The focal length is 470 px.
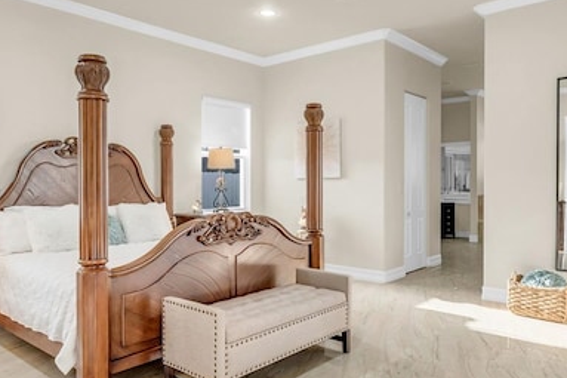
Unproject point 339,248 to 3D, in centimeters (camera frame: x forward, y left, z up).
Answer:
(606, -72, -76)

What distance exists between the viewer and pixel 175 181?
5.72 meters

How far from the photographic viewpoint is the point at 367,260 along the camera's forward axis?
19.0 ft

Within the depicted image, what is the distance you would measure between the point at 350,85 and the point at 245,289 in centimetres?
340

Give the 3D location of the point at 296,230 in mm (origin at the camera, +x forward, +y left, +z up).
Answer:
(6452, -184, -567)

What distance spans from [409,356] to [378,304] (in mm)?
1367

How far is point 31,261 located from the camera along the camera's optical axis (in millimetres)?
3504

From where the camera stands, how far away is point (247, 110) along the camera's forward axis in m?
6.69

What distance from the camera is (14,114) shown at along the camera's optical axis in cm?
434

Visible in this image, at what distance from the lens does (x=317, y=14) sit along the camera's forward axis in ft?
16.5

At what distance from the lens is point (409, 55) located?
6.13m

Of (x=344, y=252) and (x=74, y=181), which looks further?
(x=344, y=252)

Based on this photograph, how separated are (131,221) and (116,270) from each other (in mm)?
1986

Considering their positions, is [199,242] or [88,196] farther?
[199,242]

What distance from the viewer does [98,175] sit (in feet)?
8.31

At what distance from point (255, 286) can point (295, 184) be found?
3.12 metres

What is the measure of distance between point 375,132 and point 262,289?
2890mm

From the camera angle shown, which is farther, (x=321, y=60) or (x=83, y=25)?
(x=321, y=60)

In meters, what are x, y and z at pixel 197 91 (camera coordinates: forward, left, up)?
(5.97, 1.09, 1.24)

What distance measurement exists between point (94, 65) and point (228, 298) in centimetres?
175

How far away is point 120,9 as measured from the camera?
4.88 meters

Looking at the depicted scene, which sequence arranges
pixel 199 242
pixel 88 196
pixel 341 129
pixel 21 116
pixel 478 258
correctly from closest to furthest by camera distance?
pixel 88 196, pixel 199 242, pixel 21 116, pixel 341 129, pixel 478 258

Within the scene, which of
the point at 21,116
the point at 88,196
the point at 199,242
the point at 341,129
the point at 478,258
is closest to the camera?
the point at 88,196
